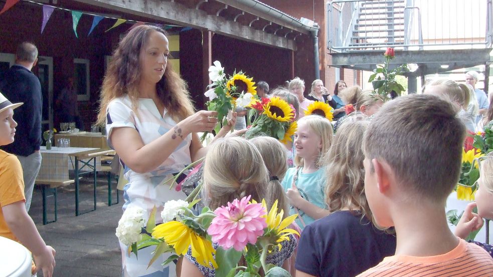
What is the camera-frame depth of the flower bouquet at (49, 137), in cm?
660.9
